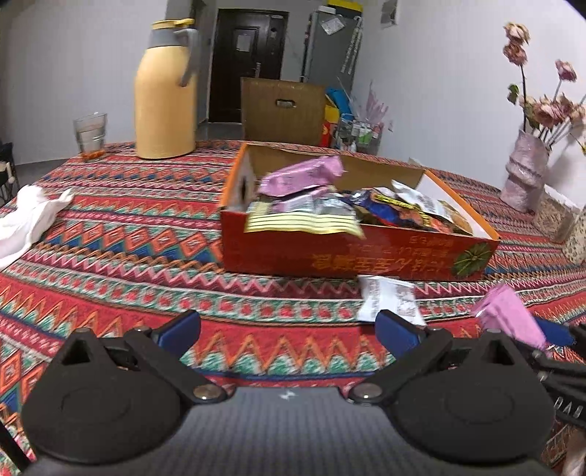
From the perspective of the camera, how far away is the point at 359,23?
2.211 meters

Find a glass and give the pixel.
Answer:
(90,134)

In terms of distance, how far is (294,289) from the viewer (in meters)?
0.262

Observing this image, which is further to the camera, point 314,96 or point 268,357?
point 314,96

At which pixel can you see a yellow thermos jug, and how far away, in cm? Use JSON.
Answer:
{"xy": [165, 103], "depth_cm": 46.1}

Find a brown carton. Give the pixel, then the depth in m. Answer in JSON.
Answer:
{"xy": [282, 110], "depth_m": 1.105}

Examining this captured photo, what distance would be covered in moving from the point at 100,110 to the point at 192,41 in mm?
2702

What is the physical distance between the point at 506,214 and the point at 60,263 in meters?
0.908

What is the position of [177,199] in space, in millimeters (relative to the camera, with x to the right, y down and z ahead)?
(-166, -68, 380)

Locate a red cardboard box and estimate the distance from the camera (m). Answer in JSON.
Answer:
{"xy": [330, 256], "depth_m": 0.260}

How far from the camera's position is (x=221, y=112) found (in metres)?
4.324

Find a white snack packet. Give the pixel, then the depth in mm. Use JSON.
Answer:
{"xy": [388, 298], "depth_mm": 228}

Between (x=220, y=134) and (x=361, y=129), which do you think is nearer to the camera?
(x=361, y=129)

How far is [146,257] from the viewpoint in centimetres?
26.9

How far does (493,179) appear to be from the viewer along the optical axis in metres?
0.859

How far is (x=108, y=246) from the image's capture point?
0.889 ft

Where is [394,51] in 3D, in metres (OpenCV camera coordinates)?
(0.826, -1.509, 1.634)

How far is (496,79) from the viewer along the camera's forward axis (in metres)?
0.737

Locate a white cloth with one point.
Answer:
(29, 220)

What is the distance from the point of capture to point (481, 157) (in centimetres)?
92.8

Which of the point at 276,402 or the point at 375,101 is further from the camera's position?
the point at 375,101

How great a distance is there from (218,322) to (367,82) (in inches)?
105.85

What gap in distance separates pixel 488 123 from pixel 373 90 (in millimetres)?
1506
